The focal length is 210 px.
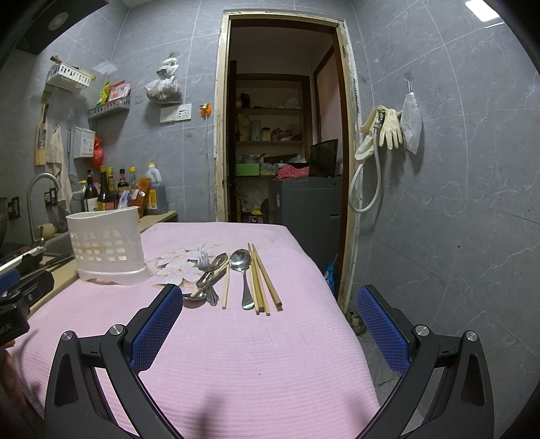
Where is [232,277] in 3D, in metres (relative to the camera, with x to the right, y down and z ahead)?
(-0.060, 0.088, 0.343)

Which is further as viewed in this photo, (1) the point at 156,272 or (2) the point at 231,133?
(2) the point at 231,133

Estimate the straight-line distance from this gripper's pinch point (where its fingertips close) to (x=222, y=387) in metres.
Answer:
0.112

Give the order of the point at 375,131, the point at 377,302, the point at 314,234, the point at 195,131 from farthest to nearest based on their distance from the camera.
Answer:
the point at 314,234, the point at 195,131, the point at 375,131, the point at 377,302

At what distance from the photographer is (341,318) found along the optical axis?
0.233m

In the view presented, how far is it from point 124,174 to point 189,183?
39.5 centimetres

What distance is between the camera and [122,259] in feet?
0.939

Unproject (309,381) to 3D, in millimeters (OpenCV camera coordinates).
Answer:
(37, 138, 144)

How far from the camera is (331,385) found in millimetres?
137

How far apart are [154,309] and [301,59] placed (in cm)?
262.6

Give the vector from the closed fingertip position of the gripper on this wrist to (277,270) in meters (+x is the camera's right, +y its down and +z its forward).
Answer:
(0.017, 0.042, 0.233)

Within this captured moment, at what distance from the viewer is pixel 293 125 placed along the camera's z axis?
7.014 feet

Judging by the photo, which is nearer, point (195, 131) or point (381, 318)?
point (381, 318)

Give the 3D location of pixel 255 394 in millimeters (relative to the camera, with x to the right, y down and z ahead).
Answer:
(-10, 142, 132)

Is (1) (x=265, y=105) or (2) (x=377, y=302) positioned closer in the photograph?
(2) (x=377, y=302)

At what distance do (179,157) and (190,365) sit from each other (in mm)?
964

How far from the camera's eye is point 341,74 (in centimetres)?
93.8

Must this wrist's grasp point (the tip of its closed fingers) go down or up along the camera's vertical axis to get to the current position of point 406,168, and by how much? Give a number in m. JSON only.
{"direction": "up", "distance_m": 0.290}

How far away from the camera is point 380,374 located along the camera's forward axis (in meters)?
0.690

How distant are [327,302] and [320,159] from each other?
154.1 centimetres

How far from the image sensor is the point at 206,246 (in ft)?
1.600

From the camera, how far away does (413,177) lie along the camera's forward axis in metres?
0.703

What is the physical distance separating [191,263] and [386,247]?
91.9 centimetres

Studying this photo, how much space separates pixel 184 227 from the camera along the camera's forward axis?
64.2cm

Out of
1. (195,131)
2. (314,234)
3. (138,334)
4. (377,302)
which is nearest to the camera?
(138,334)

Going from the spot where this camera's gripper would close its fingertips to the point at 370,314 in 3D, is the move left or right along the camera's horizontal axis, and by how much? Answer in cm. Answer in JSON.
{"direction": "right", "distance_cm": 5.1}

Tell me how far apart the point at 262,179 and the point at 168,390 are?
2.205 metres
